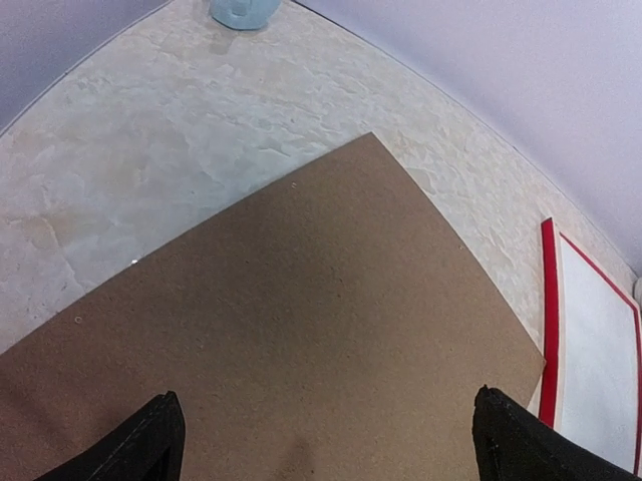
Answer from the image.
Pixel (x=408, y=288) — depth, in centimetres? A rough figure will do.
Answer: 27 cm.
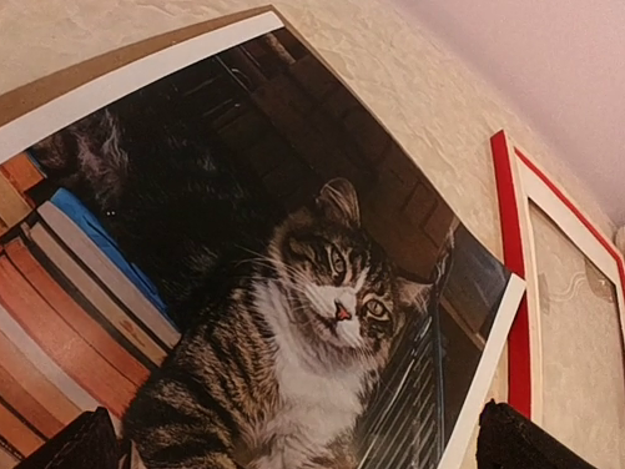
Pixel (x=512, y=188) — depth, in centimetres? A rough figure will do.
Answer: 40 cm.
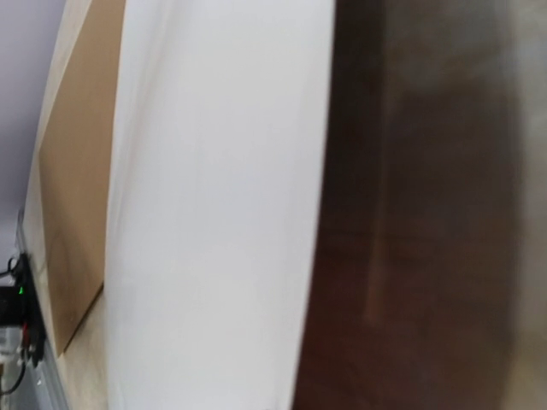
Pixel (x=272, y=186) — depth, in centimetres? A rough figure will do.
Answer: 17 cm.
